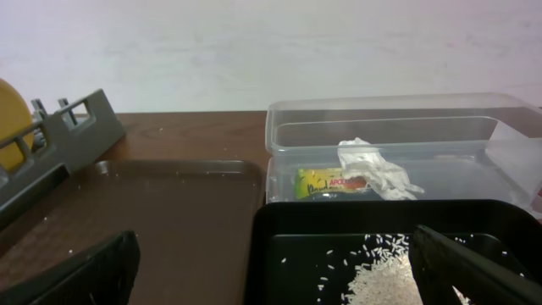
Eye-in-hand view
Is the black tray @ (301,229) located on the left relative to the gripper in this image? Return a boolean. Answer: False
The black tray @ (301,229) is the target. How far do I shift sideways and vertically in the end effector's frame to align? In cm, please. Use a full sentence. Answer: Aligning the claw with the black tray @ (301,229) in the tool frame takes 3.6 cm to the right and 13.4 cm down.
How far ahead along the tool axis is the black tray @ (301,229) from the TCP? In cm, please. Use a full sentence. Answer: The forward offset of the black tray @ (301,229) from the gripper's fingertips along the tool axis is 17.1 cm.
